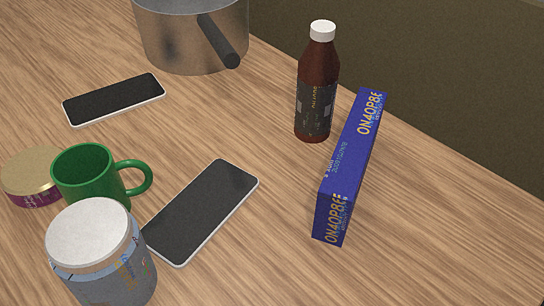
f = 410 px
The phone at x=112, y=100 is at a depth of sixty-five centimetres.
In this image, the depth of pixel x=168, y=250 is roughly forty-seven centimetres.
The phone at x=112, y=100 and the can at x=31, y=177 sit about nineteen centimetres from each other.
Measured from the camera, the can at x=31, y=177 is fifty-one centimetres away.
